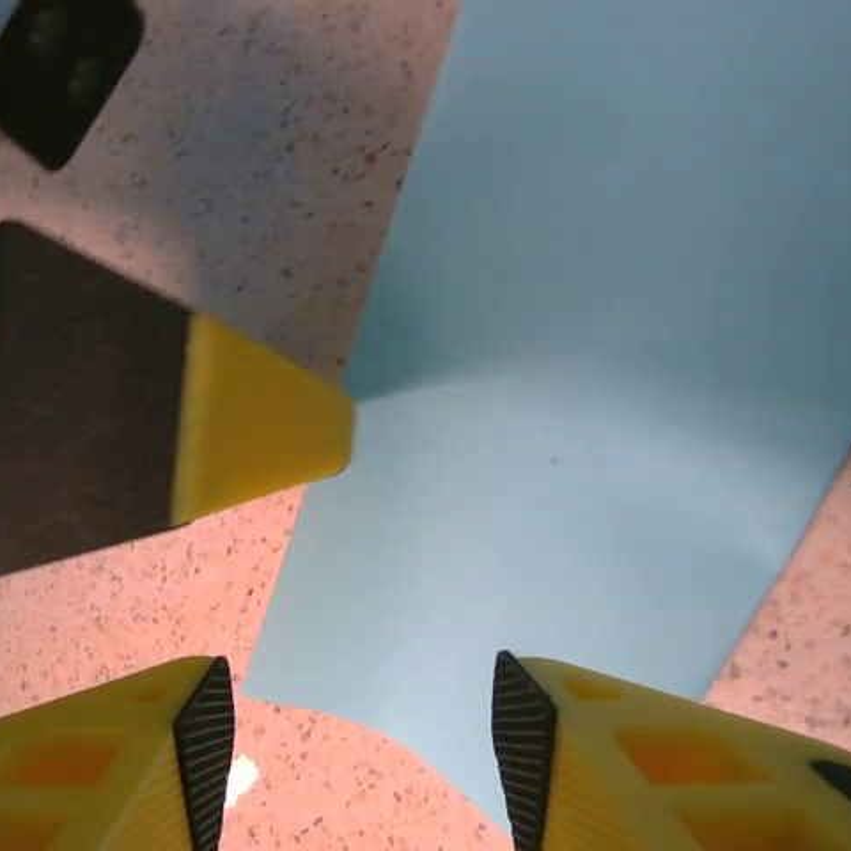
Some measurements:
the paper at [640, 323] horizontal side vs hand: right
the paper at [640, 323] depth value: 14.4 centimeters
wrist cam up-down from the tool axis to the paper at [640, 323]: up 2.9 centimeters
